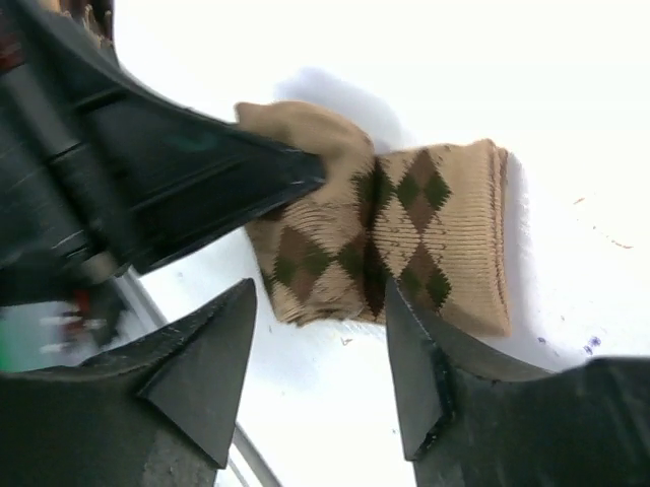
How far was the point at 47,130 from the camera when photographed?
0.13 m

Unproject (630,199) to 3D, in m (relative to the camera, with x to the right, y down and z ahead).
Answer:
(0.098, -0.014, 0.131)

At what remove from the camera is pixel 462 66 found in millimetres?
164

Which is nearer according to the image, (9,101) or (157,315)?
(9,101)

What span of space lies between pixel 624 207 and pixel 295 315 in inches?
5.11

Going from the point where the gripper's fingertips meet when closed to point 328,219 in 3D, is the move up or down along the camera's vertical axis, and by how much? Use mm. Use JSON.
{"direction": "up", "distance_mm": 28}

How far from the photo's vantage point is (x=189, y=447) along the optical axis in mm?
84

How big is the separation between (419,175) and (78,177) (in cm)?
12.8

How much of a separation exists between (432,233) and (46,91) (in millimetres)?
146

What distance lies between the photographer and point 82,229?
5.41 inches

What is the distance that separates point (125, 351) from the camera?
8.2cm

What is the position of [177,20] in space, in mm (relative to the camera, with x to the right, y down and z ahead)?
(-118, -168, 300)

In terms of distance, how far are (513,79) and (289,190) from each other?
98mm

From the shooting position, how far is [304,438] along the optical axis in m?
0.23

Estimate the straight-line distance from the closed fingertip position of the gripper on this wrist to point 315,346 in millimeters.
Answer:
81

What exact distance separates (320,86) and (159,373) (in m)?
0.18

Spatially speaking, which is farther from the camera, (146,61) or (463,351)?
(146,61)

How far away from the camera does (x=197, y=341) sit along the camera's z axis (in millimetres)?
88

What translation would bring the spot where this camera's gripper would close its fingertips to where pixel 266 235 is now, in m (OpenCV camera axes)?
(-0.025, -0.021, 0.031)

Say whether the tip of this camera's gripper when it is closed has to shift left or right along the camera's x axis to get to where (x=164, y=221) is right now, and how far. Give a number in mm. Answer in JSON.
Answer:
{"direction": "left", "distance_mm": 61}

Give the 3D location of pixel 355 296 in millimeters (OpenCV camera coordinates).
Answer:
(10, 24, 173)

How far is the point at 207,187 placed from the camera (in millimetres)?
159

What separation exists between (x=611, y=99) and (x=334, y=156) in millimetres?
101

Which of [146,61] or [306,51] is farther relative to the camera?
[146,61]

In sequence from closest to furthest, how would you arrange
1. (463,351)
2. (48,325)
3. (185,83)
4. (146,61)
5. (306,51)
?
(463,351), (306,51), (185,83), (146,61), (48,325)

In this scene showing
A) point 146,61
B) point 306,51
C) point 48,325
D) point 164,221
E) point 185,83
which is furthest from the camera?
point 48,325

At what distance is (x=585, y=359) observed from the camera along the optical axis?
0.14 metres
